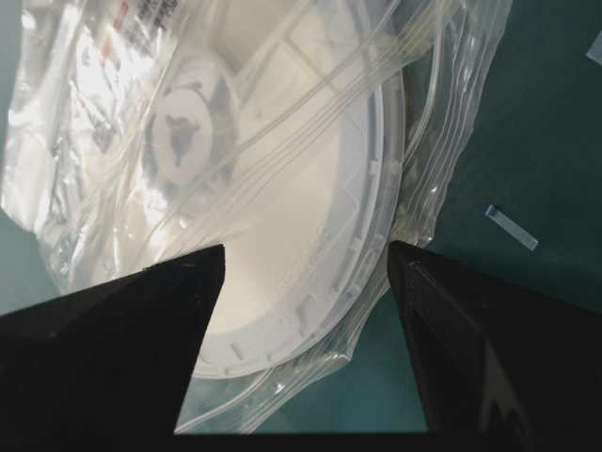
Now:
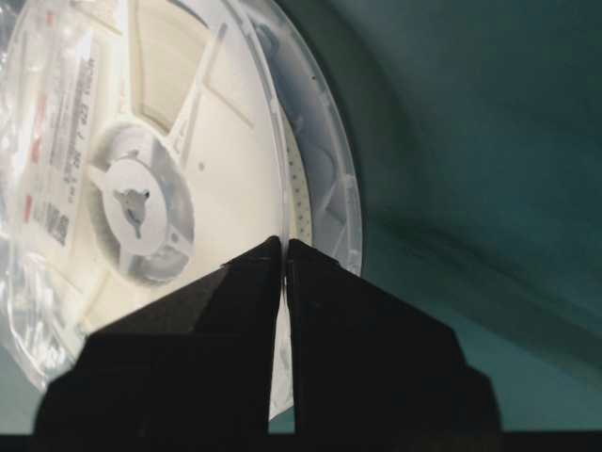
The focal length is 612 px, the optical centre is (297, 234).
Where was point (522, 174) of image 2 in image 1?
out of view
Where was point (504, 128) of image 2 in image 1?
out of view
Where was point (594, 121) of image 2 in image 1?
out of view
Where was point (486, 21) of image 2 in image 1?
out of view
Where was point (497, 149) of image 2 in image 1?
out of view
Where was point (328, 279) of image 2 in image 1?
on the gripper
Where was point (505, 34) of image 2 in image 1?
out of view
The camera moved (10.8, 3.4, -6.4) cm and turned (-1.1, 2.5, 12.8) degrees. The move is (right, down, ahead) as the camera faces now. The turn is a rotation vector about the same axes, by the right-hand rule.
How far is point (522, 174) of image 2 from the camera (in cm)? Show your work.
Same point in image 1: out of view, so can't triangulate
Depth by eye: about 13.7 cm
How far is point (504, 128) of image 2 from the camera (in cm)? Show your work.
Same point in image 1: out of view, so can't triangulate
Depth by eye: about 13.7 cm
